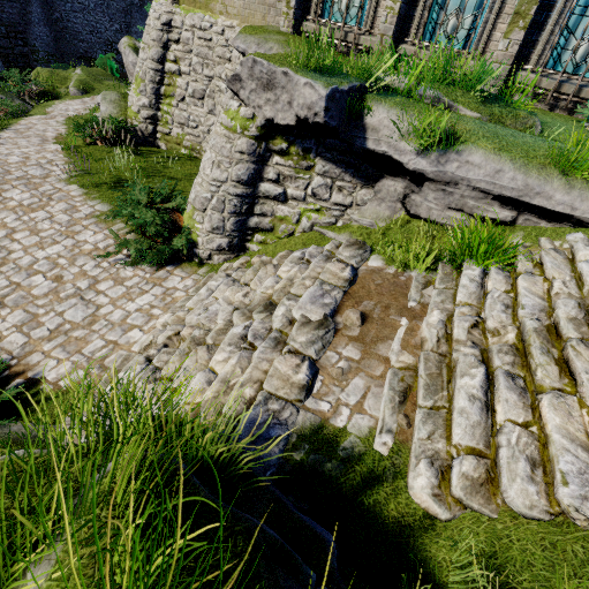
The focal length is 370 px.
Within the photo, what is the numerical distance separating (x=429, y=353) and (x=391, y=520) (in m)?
1.90

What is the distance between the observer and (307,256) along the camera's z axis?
6929mm

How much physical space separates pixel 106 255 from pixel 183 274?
1.72 metres

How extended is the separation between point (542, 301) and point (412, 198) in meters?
3.10

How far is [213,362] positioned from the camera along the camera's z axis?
4983 mm

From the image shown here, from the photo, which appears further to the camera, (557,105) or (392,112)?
(557,105)

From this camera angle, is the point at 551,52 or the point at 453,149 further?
the point at 551,52

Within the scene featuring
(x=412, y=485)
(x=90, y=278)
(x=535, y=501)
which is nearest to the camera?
(x=535, y=501)

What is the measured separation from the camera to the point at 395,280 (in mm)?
5903

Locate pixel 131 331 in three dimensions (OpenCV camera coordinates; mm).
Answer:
(-2891, 640, 6634)

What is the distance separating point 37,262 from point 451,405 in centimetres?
838

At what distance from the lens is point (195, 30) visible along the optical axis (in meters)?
11.8

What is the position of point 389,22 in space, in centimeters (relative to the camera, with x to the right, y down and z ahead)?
(243, -700, 915)

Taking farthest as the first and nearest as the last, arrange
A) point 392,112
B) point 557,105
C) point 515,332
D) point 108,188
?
point 108,188
point 557,105
point 392,112
point 515,332

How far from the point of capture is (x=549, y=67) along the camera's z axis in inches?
333

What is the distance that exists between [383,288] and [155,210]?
5.51 metres

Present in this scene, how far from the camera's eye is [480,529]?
298cm

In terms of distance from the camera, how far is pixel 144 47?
41.3 feet

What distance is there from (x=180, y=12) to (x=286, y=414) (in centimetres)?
1386

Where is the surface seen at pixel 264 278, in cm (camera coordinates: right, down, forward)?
(-56, -32, 690)

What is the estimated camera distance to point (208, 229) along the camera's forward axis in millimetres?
8099

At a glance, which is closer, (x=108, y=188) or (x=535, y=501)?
(x=535, y=501)

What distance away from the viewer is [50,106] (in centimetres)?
1807
